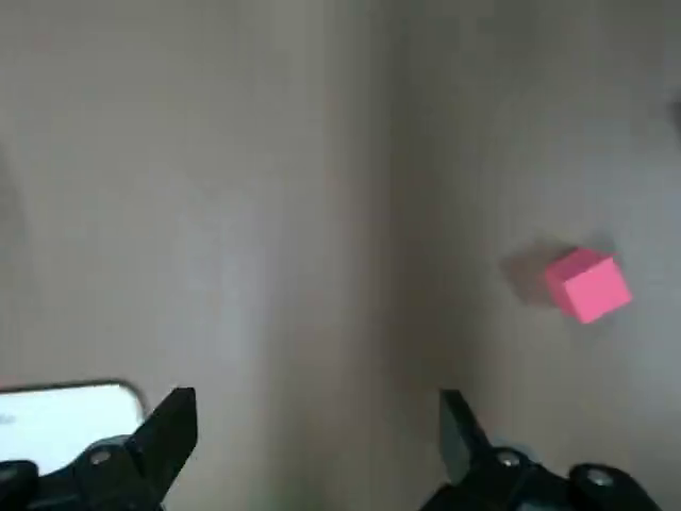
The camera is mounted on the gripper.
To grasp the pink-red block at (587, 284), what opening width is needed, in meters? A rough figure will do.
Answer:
0.08
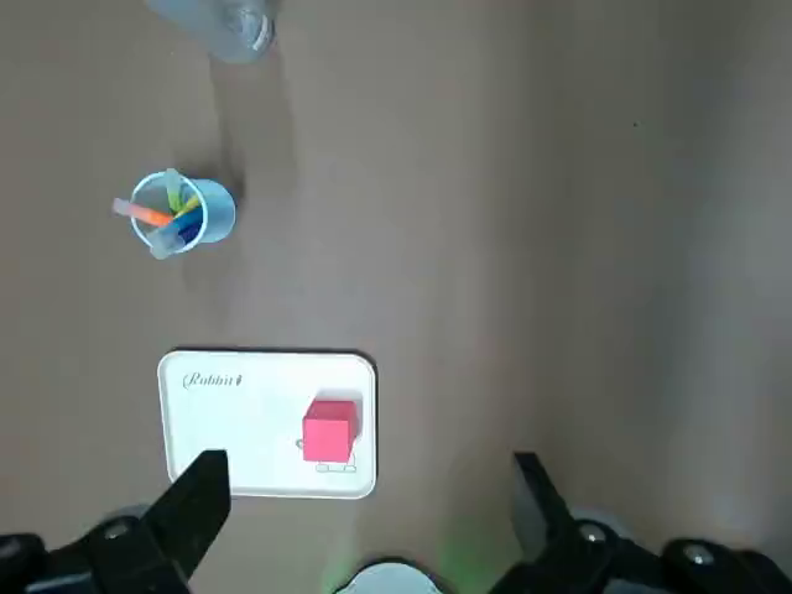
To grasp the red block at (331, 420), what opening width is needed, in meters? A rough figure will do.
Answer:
0.07
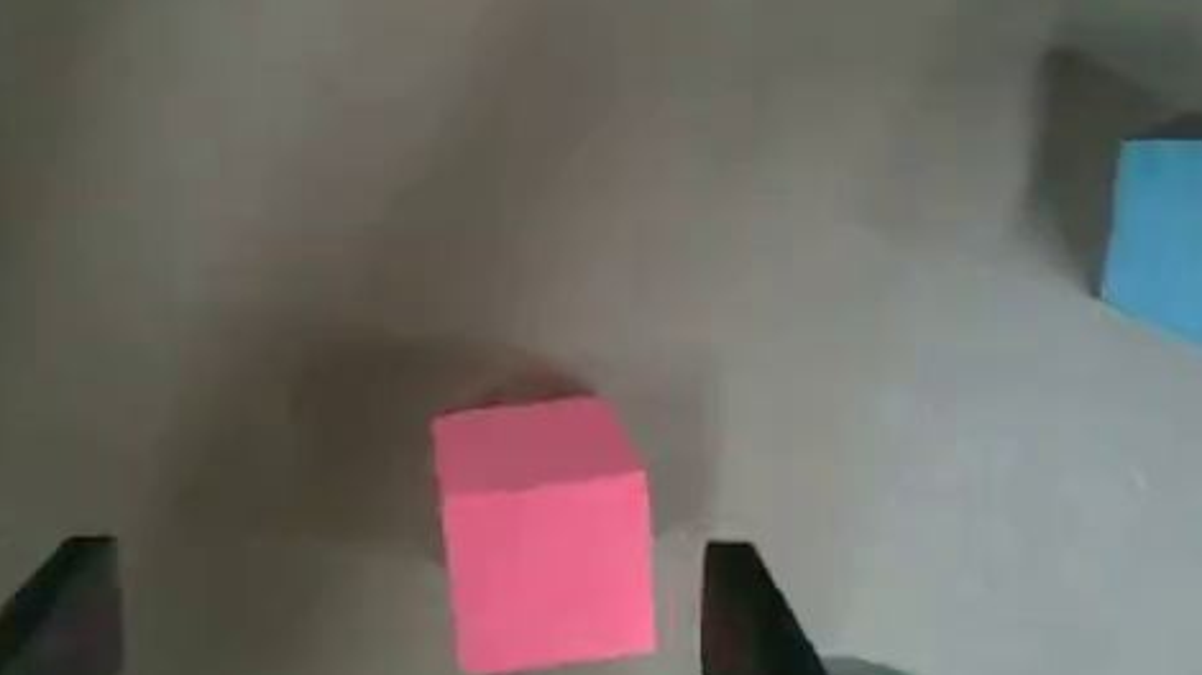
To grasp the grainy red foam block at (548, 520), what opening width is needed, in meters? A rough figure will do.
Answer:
0.06
